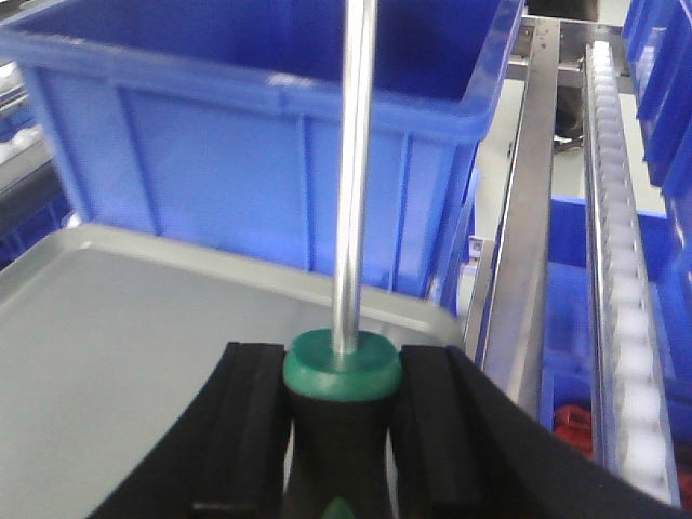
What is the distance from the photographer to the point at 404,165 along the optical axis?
330 mm

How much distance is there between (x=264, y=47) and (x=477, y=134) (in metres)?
0.518

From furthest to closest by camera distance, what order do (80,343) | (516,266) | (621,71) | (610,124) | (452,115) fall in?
(621,71) > (610,124) > (516,266) > (80,343) > (452,115)

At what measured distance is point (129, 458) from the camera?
0.313 metres

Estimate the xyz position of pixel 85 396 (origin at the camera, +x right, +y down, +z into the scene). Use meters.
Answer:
(-0.165, 0.099, 0.344)

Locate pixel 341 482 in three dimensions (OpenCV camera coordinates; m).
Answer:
(-0.001, 0.048, 0.107)

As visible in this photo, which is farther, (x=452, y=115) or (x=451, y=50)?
(x=451, y=50)

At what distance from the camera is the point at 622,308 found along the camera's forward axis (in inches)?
16.95

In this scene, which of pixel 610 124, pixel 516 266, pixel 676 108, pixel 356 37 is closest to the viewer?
pixel 356 37

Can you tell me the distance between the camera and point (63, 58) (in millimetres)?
354

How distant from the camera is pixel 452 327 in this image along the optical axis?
0.383 metres

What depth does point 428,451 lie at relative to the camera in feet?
0.286

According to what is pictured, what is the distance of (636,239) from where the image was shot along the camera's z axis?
1.641 ft

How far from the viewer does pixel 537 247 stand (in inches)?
17.40

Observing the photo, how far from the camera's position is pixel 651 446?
0.339m

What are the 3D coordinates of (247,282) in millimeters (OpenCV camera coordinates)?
(-77, 33, 423)

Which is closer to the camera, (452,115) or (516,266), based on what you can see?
(452,115)

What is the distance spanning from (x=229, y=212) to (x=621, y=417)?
308 millimetres

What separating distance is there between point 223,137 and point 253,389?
29.0 centimetres

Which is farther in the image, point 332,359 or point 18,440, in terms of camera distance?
point 18,440

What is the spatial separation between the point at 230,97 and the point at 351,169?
0.236m

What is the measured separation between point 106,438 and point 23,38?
269mm

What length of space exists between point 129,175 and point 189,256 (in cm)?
7.8
